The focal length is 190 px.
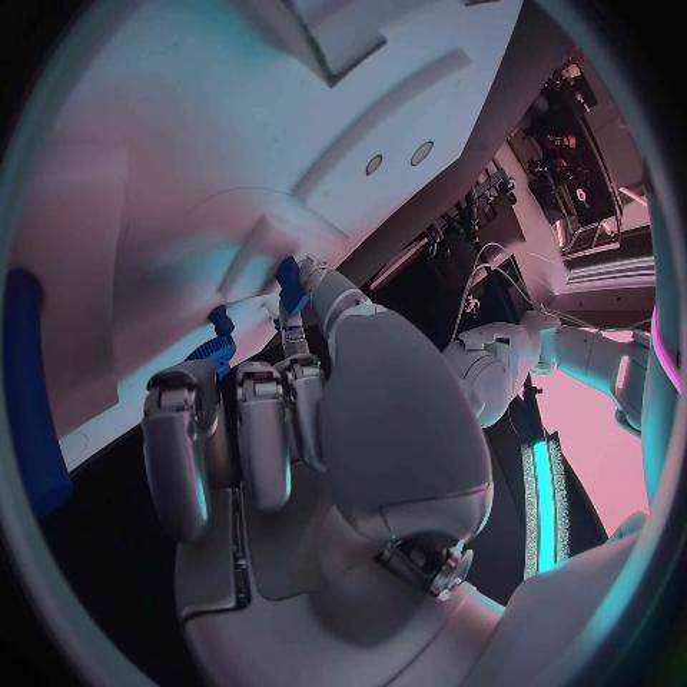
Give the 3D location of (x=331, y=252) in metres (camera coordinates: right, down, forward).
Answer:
(-0.007, -0.070, 0.177)

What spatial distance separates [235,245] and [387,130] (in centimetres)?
8.9

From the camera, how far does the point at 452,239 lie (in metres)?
1.19

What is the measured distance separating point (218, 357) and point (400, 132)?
18.7cm

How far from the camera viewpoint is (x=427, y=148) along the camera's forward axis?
0.342 ft

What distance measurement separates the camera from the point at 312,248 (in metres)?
0.14

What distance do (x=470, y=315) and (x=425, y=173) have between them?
7.758 ft

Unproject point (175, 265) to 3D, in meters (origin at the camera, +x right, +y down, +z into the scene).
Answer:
(-0.069, -0.027, 0.062)

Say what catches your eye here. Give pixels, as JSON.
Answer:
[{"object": "board", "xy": [215, 145]}]

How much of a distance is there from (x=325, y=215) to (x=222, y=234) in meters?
0.06

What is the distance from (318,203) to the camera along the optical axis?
96mm

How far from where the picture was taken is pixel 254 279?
0.372ft

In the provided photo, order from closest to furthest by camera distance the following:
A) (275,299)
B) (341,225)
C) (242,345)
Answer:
(341,225)
(275,299)
(242,345)

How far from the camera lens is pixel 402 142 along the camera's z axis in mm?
86

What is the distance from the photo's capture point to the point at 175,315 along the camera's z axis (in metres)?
0.09

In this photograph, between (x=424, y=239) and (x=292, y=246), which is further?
(x=424, y=239)

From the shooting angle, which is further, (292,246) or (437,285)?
(437,285)

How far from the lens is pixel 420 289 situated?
235.2cm
